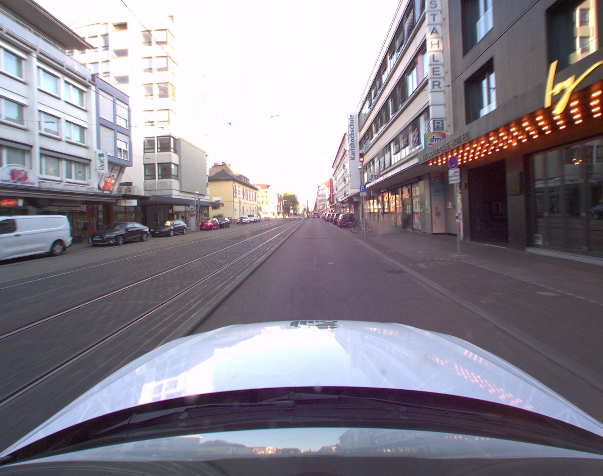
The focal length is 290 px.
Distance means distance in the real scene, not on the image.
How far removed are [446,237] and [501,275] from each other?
8.79 meters

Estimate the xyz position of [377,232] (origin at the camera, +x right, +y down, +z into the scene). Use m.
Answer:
(5.39, -0.41, 20.24)

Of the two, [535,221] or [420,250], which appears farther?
[420,250]

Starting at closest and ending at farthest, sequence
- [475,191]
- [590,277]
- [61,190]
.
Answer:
[590,277], [475,191], [61,190]

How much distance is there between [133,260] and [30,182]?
10868 millimetres

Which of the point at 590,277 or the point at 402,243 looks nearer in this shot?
the point at 590,277

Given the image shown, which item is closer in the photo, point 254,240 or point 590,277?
point 590,277

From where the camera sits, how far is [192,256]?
428 inches

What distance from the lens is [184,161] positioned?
3698 cm

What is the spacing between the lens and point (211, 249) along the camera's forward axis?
13.2m

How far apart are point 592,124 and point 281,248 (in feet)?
34.8

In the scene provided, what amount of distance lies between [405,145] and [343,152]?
139ft

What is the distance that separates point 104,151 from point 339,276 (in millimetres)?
24471

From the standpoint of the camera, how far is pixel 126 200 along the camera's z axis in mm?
23998

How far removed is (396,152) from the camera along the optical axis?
2119cm

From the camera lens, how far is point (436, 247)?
448 inches

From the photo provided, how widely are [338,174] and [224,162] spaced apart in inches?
1174

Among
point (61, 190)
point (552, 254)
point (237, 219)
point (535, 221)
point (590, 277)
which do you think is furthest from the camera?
point (237, 219)

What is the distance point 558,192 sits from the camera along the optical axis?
8.02 metres

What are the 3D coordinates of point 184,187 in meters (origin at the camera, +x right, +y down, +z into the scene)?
(-14.92, -6.42, 37.05)

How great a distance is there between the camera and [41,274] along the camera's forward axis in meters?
9.30

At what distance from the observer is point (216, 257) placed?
10470 millimetres

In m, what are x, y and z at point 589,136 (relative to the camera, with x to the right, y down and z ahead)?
(6.80, -2.36, 6.44)
